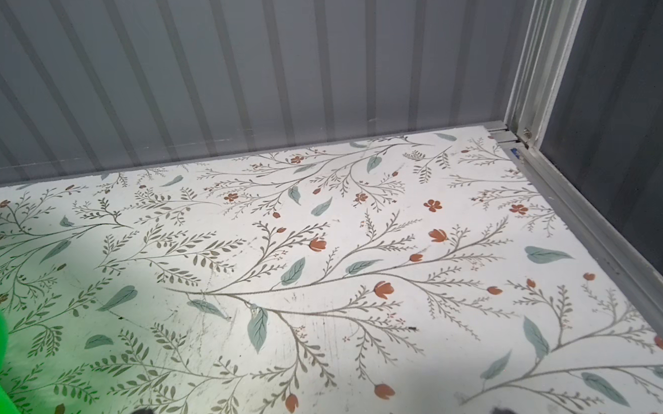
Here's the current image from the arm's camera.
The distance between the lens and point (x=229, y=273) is 11.3in.
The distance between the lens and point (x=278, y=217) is 13.3in.
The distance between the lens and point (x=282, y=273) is 11.1in.
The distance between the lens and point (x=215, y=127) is 18.3in.
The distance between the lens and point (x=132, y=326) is 10.0in.
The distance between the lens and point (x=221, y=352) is 9.1in.
